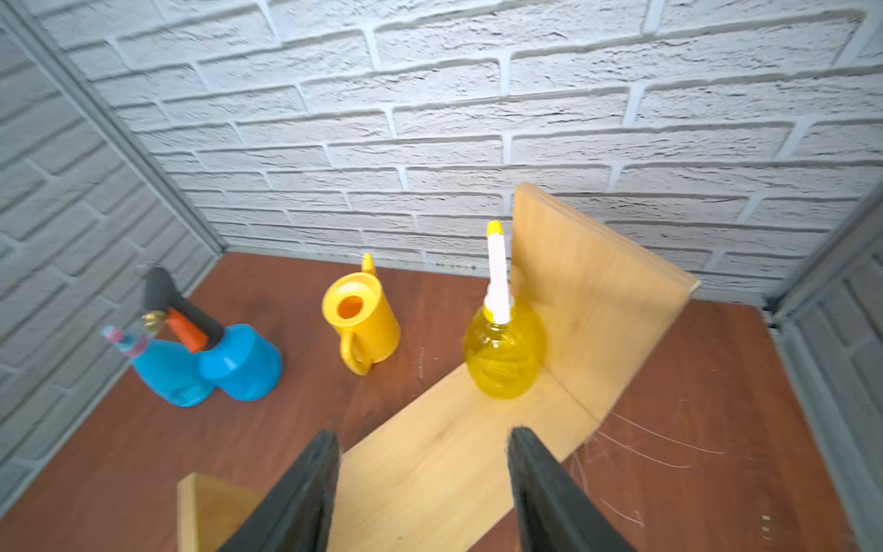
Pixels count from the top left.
Q1. In the eye-in-hand camera, how far vertically is the shelf rack at pixel (430, 478) from the gripper's approach line? Tell me briefly.
A1. About 26.9 cm down.

Q2. How much does the wrist need to advance for the fingertips to be even with the shelf rack at pixel (430, 478)? Tell me briefly.
A2. 15.6 cm.

Q3. Give me the side offset to the shelf rack at pixel (430, 478), measured from the fingertips. Tell me briefly.
A3. Estimate: 0.3 cm to the right.

